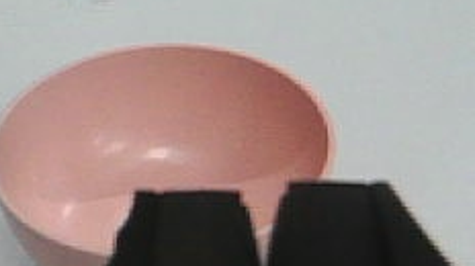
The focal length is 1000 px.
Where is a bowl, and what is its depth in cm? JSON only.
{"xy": [156, 117], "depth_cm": 44.6}
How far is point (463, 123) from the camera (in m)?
0.49
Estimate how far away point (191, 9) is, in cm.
59.3
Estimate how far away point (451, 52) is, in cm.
54.9
